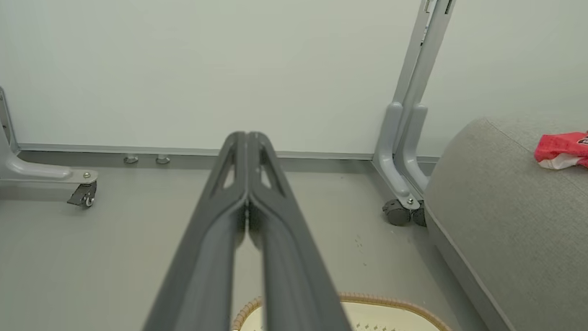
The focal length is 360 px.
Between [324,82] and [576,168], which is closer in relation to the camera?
[576,168]

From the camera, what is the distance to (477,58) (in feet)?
3.000

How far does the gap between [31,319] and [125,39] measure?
0.562m

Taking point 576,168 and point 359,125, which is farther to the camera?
point 359,125

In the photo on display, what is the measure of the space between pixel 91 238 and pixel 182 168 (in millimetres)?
309

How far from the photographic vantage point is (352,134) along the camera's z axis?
38.21 inches

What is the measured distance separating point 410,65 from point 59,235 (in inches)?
35.00

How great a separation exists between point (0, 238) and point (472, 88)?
1.151m

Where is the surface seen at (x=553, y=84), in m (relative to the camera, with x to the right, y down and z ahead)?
(0.675, -0.216, 1.005)

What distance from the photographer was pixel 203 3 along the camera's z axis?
0.700 metres

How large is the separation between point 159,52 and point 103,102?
18.7 cm

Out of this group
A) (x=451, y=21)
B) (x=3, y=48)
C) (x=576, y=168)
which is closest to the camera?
(x=576, y=168)

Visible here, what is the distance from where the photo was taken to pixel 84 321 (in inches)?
22.53

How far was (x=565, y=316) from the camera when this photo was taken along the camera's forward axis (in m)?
0.502

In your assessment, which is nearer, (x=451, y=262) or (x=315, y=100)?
(x=451, y=262)

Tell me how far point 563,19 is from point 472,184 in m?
0.560

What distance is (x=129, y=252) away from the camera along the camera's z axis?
0.698 metres

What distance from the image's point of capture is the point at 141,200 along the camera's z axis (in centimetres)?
82.2

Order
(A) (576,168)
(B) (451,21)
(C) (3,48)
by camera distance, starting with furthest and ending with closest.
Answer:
1. (B) (451,21)
2. (C) (3,48)
3. (A) (576,168)

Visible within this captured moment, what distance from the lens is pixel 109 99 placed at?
772 mm

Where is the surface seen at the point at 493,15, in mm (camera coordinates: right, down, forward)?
(461, -350, 859)

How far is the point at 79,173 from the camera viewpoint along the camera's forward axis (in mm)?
745

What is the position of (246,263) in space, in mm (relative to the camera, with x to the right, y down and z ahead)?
(-89, 181, 673)
